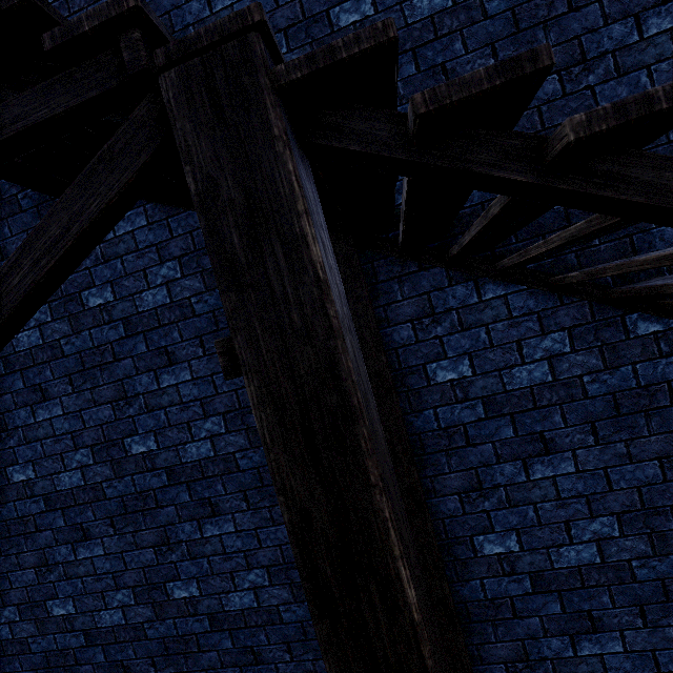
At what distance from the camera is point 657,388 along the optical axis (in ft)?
8.29

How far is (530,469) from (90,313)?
13.8 feet

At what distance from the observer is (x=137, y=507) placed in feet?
11.0

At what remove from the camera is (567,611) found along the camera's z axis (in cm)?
274

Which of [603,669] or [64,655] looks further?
[64,655]

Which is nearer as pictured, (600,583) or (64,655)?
(600,583)

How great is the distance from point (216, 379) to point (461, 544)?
2.58m

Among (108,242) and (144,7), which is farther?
(108,242)

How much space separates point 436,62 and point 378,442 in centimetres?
301

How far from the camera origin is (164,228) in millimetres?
3109

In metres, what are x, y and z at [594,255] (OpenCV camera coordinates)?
(1.95, -0.61, 2.54)

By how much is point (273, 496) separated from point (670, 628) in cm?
331

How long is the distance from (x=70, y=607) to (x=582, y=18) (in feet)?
23.1

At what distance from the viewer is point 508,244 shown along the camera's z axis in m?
2.63

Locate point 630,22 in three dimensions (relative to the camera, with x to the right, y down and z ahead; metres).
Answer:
(2.10, -2.24, 2.40)

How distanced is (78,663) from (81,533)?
1.46 meters

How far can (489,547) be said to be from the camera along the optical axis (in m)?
2.81

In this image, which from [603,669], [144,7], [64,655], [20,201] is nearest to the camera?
[144,7]

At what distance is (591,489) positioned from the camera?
8.69ft

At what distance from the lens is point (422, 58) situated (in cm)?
265

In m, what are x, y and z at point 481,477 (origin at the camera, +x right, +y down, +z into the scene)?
(1.20, 1.17, 2.78)

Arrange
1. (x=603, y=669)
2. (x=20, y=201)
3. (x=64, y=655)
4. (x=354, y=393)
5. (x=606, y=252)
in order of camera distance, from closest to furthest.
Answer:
1. (x=354, y=393)
2. (x=606, y=252)
3. (x=603, y=669)
4. (x=20, y=201)
5. (x=64, y=655)

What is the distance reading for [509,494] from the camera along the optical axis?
2754 millimetres
